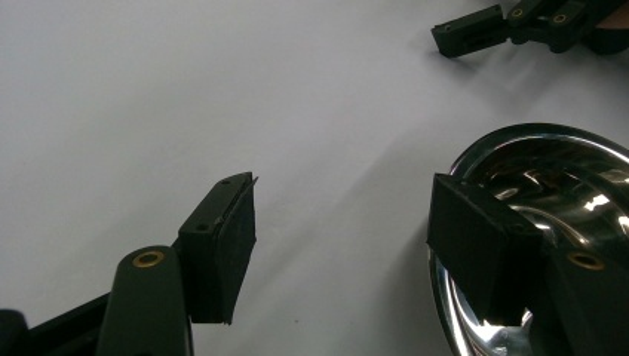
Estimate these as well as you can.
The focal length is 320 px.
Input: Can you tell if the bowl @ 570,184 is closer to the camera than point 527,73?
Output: Yes
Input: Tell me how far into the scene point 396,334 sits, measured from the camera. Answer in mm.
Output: Approx. 149 mm
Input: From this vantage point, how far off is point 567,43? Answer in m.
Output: Approx. 0.170 m
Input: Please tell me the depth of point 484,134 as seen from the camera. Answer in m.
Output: Approx. 0.199 m
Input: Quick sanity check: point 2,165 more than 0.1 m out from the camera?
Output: Yes
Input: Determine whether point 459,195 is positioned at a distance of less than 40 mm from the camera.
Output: No
